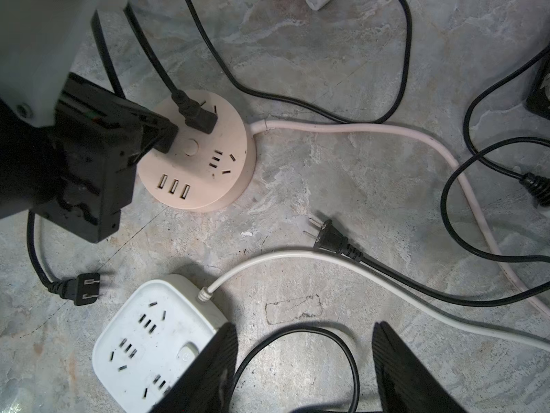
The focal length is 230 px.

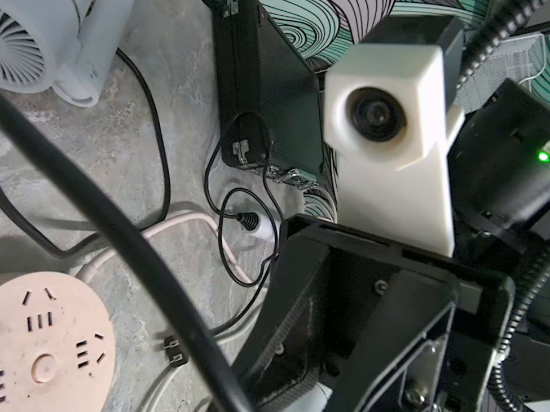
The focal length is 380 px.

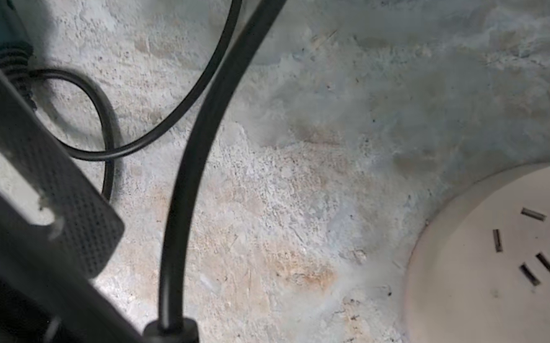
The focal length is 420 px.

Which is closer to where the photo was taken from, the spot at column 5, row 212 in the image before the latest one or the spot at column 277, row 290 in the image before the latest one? The spot at column 277, row 290 in the image before the latest one.
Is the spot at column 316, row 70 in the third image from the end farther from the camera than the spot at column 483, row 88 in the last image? Yep.
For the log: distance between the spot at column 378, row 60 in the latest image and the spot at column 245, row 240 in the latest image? 3.7 in.
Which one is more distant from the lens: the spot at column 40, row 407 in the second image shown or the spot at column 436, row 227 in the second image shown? The spot at column 40, row 407 in the second image shown.
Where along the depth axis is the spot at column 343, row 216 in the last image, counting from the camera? 7.8 in.
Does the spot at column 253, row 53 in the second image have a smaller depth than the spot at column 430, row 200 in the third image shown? Nope.
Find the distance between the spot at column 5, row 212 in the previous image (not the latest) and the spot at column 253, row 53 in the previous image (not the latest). 13.5 in.
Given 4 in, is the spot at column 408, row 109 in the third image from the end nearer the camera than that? Nope.
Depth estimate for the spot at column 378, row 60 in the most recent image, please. 8.0 in.
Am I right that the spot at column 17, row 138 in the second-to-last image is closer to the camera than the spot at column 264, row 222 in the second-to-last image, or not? Yep.
